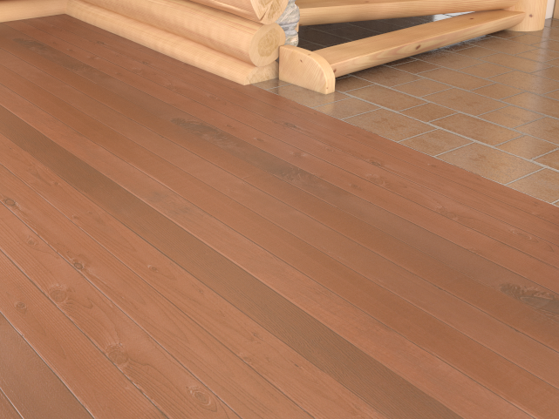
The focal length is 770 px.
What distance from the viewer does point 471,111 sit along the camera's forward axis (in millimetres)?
5517

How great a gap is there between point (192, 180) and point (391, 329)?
1.67 meters

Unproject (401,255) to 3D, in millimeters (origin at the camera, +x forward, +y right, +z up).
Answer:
(3644, 573, -216)

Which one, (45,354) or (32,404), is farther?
(45,354)

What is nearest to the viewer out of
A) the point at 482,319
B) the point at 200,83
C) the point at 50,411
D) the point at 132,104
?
the point at 50,411

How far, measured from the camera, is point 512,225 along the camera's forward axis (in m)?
3.95

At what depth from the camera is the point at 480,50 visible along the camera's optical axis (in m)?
7.05

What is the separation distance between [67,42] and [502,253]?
4756 millimetres

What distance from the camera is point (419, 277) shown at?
11.4ft

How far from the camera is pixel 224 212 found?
13.1ft

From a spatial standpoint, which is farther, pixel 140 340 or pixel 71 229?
pixel 71 229

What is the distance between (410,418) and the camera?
2.66 m

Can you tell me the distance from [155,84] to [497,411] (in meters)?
3.98

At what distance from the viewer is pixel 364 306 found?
326 centimetres

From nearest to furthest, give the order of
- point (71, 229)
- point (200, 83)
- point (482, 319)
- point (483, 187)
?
point (482, 319) → point (71, 229) → point (483, 187) → point (200, 83)

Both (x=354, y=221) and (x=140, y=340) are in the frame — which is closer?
(x=140, y=340)

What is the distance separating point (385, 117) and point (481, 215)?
1519 millimetres

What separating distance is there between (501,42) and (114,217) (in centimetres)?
480

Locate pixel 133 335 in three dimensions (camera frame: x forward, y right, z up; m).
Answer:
(3.04, -0.57, -0.49)

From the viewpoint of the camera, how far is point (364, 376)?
2851mm

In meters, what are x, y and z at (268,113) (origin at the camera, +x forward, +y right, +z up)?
(5.37, -0.08, 0.67)

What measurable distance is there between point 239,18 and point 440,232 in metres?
2.91

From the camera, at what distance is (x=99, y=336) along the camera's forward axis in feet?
9.94
